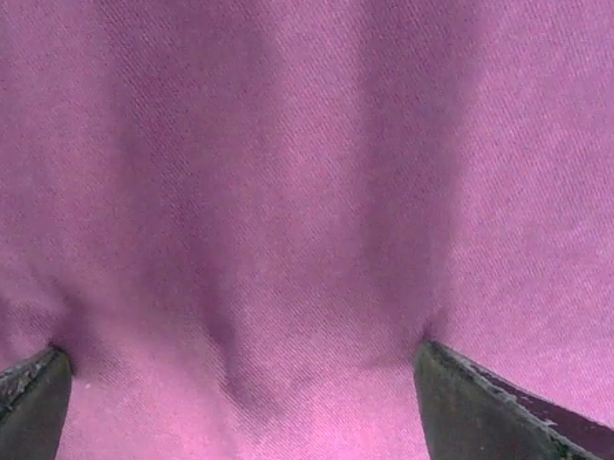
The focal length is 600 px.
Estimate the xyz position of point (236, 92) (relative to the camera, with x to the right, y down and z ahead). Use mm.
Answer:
(-14, -27, 118)

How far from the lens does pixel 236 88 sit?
11.7 cm

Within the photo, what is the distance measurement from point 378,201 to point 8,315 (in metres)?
0.09

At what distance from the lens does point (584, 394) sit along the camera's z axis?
0.16 meters

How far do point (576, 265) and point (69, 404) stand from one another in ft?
0.42

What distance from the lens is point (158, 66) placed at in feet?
0.37

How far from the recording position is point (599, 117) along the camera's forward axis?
12.6 centimetres

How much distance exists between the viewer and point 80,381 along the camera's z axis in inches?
5.59

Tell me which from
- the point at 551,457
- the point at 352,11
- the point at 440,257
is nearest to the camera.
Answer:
the point at 551,457

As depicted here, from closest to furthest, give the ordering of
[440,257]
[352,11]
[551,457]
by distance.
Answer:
1. [551,457]
2. [352,11]
3. [440,257]

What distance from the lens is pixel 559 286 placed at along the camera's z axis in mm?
142

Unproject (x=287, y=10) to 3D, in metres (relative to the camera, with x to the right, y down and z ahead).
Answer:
(-0.004, -0.040, 0.112)

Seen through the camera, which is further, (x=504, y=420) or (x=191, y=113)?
(x=191, y=113)

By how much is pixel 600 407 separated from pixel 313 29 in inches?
4.82

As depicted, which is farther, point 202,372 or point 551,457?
point 202,372

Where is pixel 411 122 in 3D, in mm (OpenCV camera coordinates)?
(21, -21, 123)

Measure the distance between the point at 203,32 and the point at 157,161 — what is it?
27mm

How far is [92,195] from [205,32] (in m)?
0.04

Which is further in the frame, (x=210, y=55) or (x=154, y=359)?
(x=154, y=359)

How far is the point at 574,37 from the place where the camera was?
0.12 meters

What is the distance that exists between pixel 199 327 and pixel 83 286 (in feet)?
0.09

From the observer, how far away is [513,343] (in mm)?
149

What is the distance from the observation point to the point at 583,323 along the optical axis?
0.484 feet
